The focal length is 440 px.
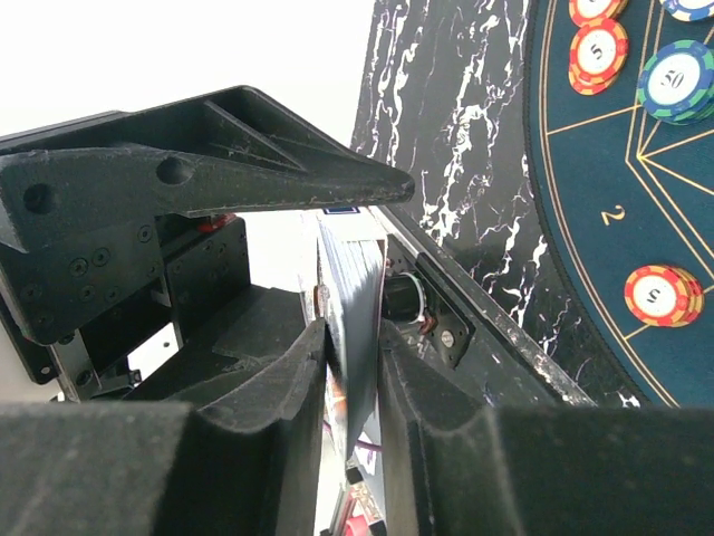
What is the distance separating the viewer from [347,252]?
0.422 feet

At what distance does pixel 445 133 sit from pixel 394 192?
0.35m

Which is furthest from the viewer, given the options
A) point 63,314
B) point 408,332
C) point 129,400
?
point 408,332

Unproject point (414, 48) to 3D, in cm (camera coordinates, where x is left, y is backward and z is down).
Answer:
(-6.5, -49.8, -25.6)

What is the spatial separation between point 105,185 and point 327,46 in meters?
0.59

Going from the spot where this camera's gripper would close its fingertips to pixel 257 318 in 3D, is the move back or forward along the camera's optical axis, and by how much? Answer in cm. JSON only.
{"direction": "forward", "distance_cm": 5.1}

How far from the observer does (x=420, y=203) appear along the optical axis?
1.750 ft

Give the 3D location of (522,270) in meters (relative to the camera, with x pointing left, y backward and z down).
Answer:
(-0.152, -0.401, -0.002)

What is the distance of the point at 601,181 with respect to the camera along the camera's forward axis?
315 mm

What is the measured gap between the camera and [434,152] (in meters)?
0.49

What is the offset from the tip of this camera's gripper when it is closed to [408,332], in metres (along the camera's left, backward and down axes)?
(-0.069, -0.426, 0.059)

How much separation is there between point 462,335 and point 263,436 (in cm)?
45.9

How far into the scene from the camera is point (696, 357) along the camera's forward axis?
0.902ft

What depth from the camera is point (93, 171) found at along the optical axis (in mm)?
112

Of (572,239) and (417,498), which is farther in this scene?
(572,239)

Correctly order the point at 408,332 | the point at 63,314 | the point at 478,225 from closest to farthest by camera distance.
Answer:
1. the point at 63,314
2. the point at 478,225
3. the point at 408,332

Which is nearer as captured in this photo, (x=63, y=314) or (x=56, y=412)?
(x=56, y=412)

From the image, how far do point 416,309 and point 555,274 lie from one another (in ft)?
0.65

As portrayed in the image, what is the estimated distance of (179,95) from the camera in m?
0.59

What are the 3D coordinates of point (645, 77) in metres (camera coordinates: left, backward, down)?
(-0.173, -0.260, -0.117)

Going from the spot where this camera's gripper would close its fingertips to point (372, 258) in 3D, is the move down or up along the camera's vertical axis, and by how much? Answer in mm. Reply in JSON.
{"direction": "up", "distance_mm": 24}

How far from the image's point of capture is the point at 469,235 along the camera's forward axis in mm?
461

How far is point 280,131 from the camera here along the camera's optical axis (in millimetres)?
168

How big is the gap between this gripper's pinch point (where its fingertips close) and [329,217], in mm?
39

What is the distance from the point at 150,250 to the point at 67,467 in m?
0.14

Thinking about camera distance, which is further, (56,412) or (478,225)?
(478,225)
